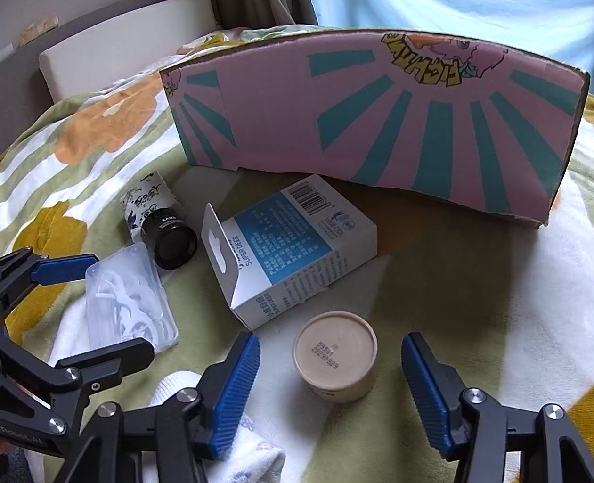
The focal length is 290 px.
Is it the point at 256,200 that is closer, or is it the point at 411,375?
the point at 411,375

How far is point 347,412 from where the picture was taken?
0.11 m

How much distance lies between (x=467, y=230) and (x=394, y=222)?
0.150ft

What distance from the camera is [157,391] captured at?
0.10 meters

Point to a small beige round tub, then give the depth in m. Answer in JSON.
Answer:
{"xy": [336, 356], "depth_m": 0.106}

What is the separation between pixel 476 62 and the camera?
10.0 centimetres

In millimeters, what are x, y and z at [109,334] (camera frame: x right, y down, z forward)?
(-125, 57, 154)

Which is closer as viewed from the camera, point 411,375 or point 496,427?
point 496,427

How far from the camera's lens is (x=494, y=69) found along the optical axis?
0.10 meters

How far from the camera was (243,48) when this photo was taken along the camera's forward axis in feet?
0.52

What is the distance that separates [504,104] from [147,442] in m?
0.20

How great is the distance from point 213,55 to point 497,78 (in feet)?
0.60

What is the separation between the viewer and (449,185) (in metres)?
0.15

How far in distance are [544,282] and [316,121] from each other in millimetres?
165

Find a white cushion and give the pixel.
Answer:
(117, 52)

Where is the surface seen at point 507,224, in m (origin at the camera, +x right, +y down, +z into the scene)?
(0.128, -0.013, 0.144)

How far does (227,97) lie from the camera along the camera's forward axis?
19.4 centimetres

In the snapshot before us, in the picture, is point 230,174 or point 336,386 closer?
point 336,386

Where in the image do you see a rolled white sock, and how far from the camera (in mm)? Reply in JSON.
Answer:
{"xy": [234, 471], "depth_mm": 69}

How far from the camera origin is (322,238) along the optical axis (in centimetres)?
15.0
